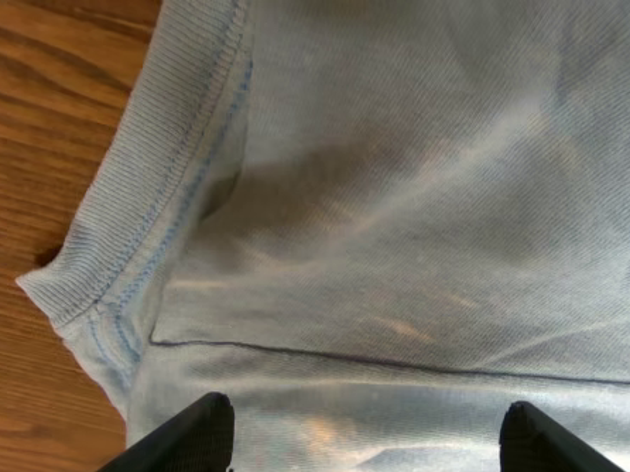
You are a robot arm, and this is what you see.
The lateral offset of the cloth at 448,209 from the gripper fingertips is two centimetres to the right.
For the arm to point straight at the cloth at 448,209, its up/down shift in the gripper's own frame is three centimetres up.
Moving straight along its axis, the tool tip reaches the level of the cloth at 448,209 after four centimetres.
